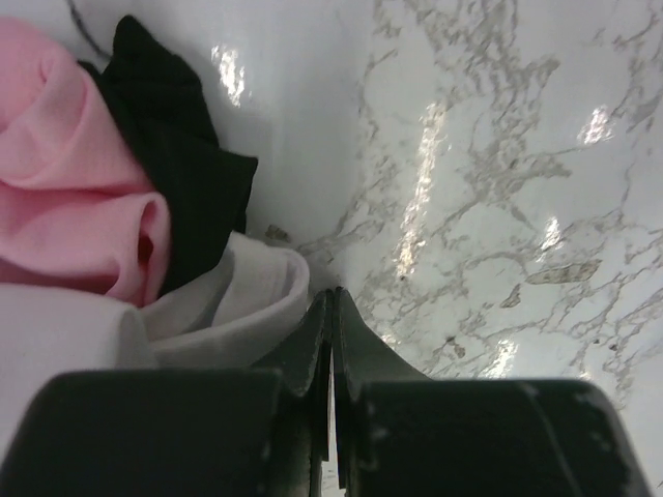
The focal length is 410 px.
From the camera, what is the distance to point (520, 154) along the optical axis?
12.6 centimetres

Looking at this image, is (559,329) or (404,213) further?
(559,329)

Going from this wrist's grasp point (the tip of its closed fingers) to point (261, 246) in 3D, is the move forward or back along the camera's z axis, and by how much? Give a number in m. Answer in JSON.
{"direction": "back", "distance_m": 0.024}

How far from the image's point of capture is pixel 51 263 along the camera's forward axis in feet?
0.29

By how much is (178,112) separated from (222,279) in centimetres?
4.5

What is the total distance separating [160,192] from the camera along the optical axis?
0.09m

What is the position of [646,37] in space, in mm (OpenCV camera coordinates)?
(85, -59, 111)

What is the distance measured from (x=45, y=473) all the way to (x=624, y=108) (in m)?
0.15

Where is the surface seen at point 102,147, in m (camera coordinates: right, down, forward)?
(-0.051, -0.022, 0.087)

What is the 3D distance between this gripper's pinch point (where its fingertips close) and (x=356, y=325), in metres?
0.04

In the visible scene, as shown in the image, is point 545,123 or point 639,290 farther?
point 639,290

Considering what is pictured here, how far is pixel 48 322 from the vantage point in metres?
0.08

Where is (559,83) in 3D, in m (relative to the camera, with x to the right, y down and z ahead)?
(0.064, -0.048, 0.116)

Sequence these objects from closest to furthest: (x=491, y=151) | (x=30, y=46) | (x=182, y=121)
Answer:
(x=30, y=46)
(x=182, y=121)
(x=491, y=151)

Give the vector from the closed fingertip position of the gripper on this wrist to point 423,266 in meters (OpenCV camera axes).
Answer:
(0.032, -0.013, -0.003)

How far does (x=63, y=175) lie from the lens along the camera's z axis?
0.278 feet

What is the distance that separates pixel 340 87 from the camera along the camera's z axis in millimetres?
114

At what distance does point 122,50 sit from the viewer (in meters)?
0.10

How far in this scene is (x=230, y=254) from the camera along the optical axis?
0.12m

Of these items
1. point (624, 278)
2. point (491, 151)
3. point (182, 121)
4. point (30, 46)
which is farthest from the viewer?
point (624, 278)

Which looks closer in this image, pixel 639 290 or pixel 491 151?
pixel 491 151

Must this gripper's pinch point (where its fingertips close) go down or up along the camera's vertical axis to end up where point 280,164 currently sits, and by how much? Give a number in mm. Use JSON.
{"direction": "up", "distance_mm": 45}

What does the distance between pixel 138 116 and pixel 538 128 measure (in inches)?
4.41

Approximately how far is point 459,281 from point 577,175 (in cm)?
5.2

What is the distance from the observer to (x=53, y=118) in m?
0.08

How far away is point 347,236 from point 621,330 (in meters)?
0.12
